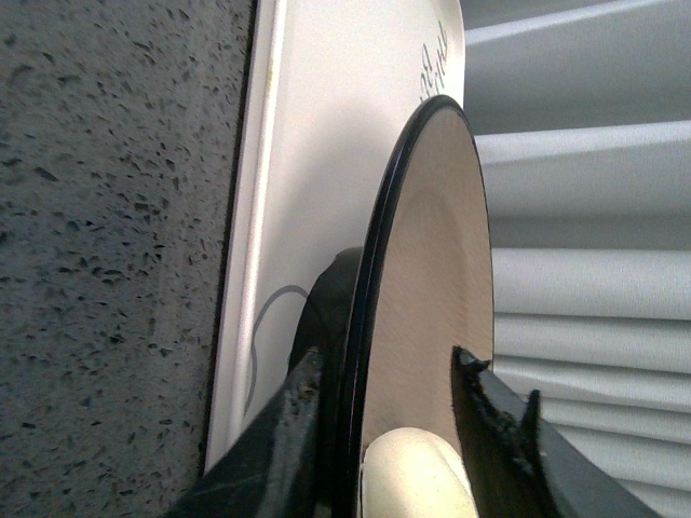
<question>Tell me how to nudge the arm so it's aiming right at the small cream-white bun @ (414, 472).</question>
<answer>11 mm right, 42 mm down</answer>
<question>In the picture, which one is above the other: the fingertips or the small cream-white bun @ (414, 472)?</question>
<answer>the fingertips</answer>
